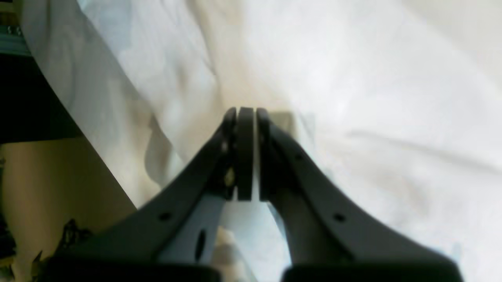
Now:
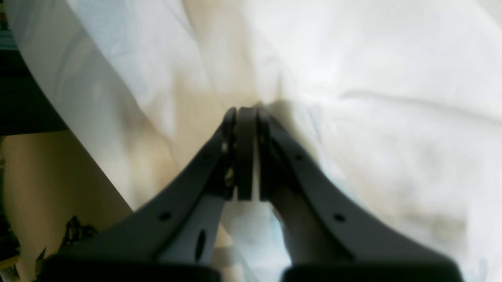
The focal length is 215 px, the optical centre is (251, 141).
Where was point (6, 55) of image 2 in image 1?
[20, 60]
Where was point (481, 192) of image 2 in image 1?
[464, 220]
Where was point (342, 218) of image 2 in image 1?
on the gripper
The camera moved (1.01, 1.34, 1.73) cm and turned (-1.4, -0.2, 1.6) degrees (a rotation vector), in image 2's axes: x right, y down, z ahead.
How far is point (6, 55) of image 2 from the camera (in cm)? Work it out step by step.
Match in image 1: (20, 60)
Lens distortion: too large to triangulate
Depth ≈ 62.3 cm
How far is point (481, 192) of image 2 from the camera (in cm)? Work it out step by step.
Match in image 1: (464, 220)
Lens distortion: small
Corrected for the turn = (464, 220) rotated by (1.4, 0.2, -1.6) degrees = (466, 208)
Parallax in y = 208 − 192 = 16 px
Pixels from centre = 208 − 141 = 67 px
Depth = (focal length × move down − pixels from centre × move ahead) / parallax = (215 × 1.34 − 67 × 1.73) / 16 = (288.1 − 115.91) / 16 = 172.19 / 16 = 10.8 cm
